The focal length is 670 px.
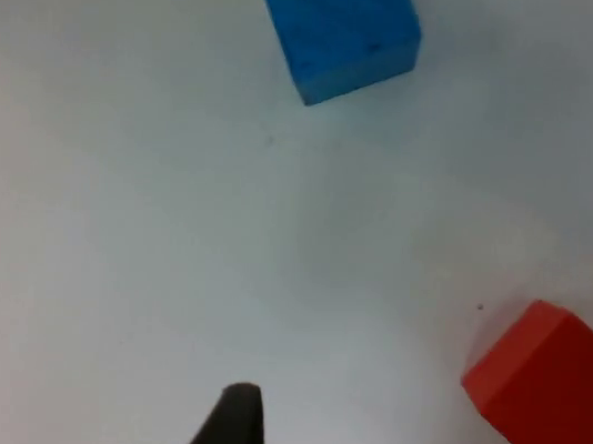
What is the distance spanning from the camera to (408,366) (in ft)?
0.929

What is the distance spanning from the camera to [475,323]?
0.923ft

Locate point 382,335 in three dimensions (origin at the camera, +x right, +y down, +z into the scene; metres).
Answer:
(0.036, 0.048, 0.285)

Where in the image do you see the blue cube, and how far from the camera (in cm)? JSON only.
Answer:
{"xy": [339, 22], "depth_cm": 24.8}

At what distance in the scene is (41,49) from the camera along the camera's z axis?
30.9 cm

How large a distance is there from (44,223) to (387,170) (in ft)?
0.503

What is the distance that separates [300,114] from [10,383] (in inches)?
6.91

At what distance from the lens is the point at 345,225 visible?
289mm

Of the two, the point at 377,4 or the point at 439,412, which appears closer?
the point at 377,4

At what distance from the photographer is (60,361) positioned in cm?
29.9

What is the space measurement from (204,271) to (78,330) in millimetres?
63

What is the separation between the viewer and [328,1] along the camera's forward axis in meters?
0.248

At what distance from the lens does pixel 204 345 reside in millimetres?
293

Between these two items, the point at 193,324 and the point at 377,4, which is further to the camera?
the point at 193,324

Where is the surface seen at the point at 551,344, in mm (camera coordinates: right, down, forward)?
(86, 42, 230)

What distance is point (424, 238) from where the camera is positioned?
286 millimetres

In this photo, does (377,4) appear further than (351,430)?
No

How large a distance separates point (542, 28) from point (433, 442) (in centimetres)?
17.8

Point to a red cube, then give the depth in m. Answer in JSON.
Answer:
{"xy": [561, 400], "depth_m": 0.229}
